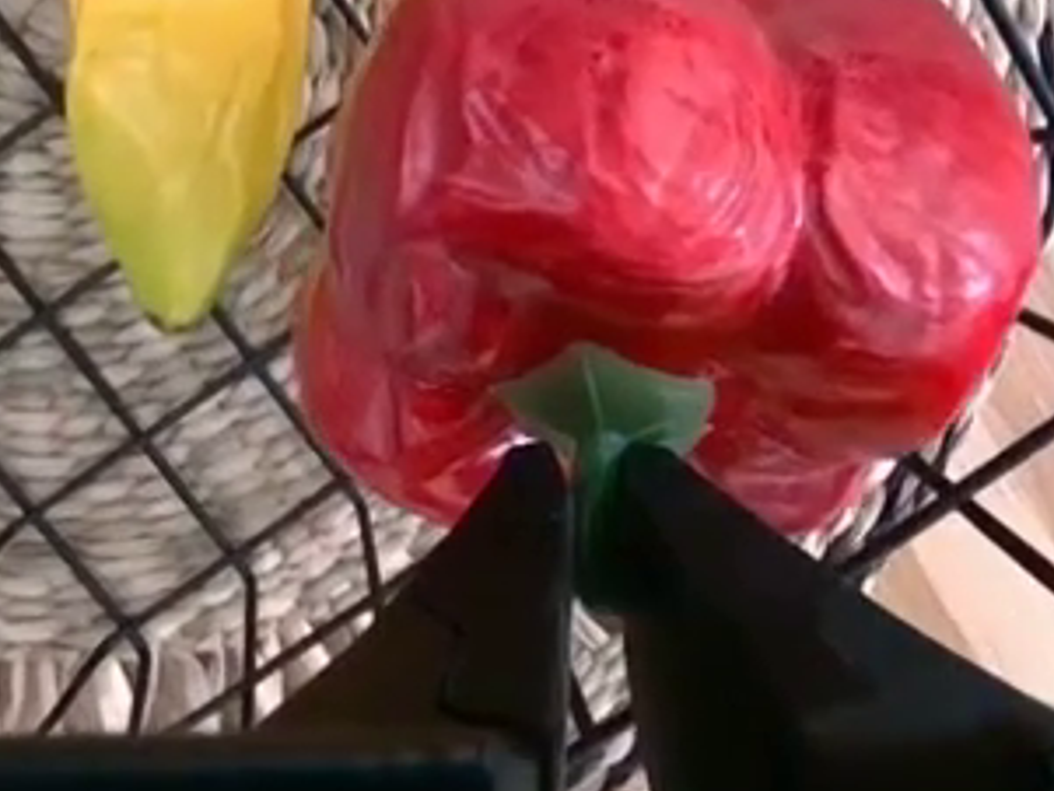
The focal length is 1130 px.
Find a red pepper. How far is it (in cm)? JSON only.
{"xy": [684, 155], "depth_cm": 9.4}
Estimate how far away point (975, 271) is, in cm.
10.3
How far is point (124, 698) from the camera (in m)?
0.223
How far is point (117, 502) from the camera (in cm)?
21.2
